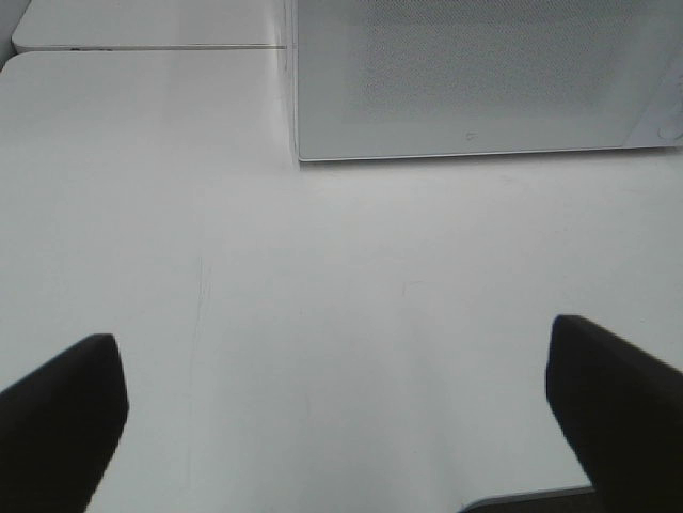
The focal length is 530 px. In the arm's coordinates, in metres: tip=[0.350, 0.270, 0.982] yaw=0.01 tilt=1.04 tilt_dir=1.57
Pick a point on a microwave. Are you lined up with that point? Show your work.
Microwave: pixel (480, 75)
Going straight down, the gripper lands: below the image
Error right in the image ≈ 0.132 m
Error up in the image ≈ 0.353 m
Image right, in the arm's axes = (cos(yaw), sin(yaw)) = (cos(0.01), sin(0.01)) = (1.000, 0.010)
Image up, in the arm's axes = (-sin(yaw), cos(yaw)) = (-0.010, 1.000)
Move = error right × image right + error up × image up = 0.132 × (1.000, 0.010) + 0.353 × (-0.010, 1.000) = (0.128, 0.354) m
Target = tip + move = (0.350, 0.270) + (0.128, 0.354) = (0.478, 0.624) m
Length of the move = √(0.128² + 0.354²) = 0.376 m
Lined up (within 0.02 m)? 0.376 ≥ 0.02, so no
